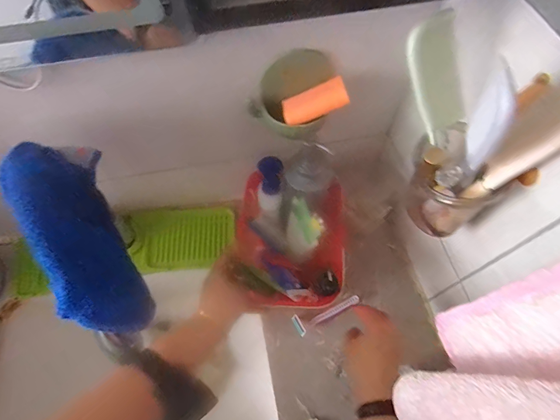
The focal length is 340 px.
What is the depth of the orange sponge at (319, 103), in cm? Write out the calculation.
Edge pixels: (282, 117), (346, 89)
Real size parallel to the image plane ~ 8.8 cm
Size in pixels = sqrt((346 - 282)**2 + (117 - 89)**2) = 70 px
Depth = focal length * real size / size in pixels = 340 * 8.8 / 70 = 42.7 cm
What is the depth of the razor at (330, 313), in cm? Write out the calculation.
Edge pixels: (297, 331), (357, 295)
Real size parallel to the image plane ~ 11.7 cm
Size in pixels = sqrt((357 - 297)**2 + (331 - 295)**2) = 70 px
Depth = focal length * real size / size in pixels = 340 * 11.7 / 70 = 56.8 cm
